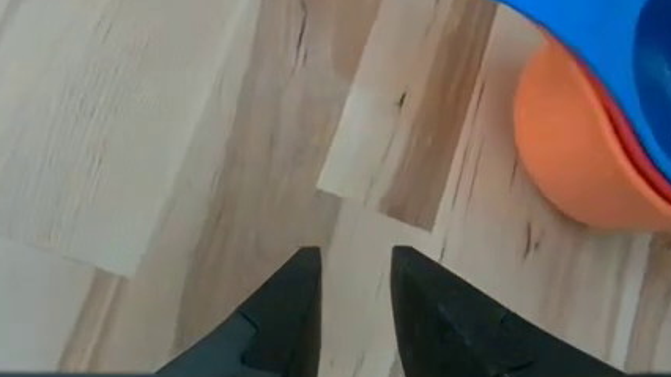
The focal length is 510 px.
Q1. Identify whichever of point (145, 126) and point (563, 311) lies farther from the camera.
A1. point (563, 311)

Q2. Locate an orange cup with one point. Answer "None" if you can't see it.
A2. (582, 164)

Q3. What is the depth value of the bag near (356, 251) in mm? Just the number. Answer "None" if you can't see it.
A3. None

